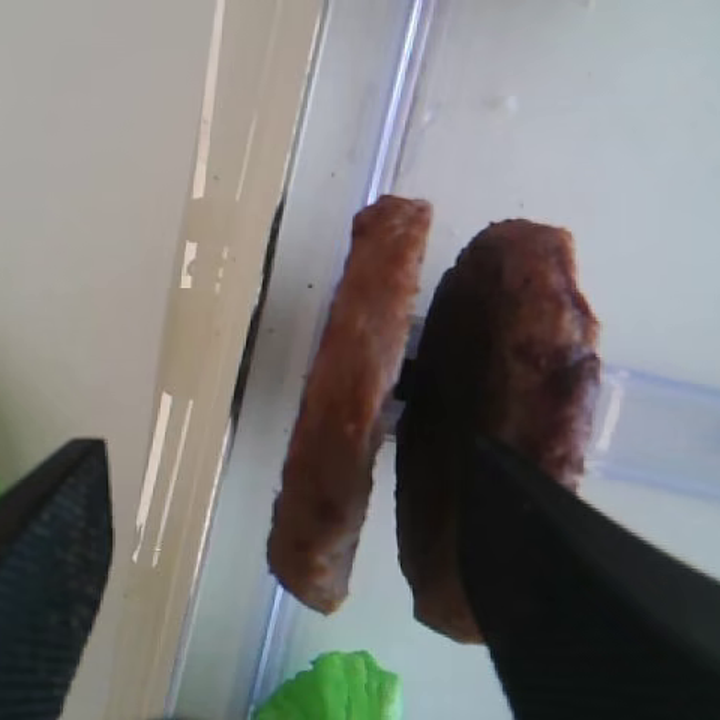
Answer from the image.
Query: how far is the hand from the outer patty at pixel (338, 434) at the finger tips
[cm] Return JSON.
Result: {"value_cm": 1.3}
